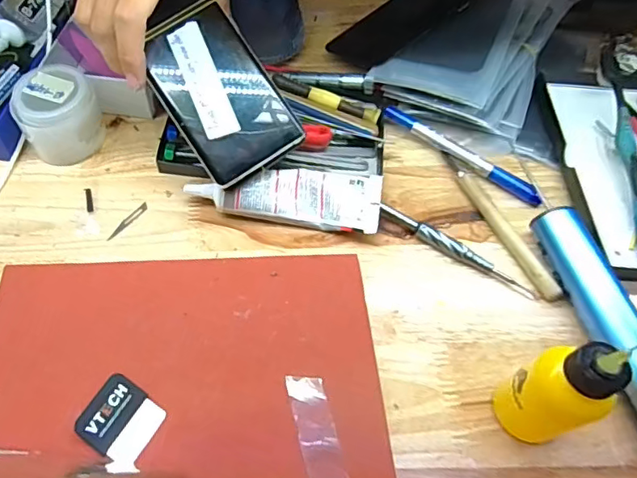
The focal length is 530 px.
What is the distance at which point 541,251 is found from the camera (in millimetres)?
394

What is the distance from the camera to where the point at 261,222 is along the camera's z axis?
1.292 feet

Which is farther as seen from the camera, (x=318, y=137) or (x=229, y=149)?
(x=318, y=137)

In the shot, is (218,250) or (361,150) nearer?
(218,250)

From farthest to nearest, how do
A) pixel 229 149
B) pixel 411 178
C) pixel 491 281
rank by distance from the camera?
pixel 411 178 → pixel 491 281 → pixel 229 149

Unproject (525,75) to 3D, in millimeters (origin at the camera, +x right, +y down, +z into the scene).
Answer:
(165, -135, 458)

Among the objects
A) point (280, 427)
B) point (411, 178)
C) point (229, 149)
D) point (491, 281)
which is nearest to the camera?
point (280, 427)

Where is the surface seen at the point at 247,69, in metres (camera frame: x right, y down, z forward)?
(-0.051, -0.121, 0.365)

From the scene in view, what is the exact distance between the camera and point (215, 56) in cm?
35.6

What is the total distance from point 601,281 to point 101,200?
34.2 cm

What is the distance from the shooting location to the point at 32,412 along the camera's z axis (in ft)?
0.996

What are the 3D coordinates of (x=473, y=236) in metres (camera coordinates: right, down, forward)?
(0.106, -0.004, 0.405)

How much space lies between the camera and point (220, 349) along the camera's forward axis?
33.6 centimetres

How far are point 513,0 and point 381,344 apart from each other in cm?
33.4

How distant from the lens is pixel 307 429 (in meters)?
0.318

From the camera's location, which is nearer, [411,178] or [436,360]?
[436,360]

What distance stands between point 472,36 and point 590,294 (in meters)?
0.237

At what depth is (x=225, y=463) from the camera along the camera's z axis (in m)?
0.301

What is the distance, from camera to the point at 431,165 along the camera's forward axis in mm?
434

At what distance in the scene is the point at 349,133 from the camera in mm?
433

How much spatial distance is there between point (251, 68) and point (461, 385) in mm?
246

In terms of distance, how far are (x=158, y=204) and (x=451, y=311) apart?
219 millimetres

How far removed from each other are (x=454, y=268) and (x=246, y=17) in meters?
0.261
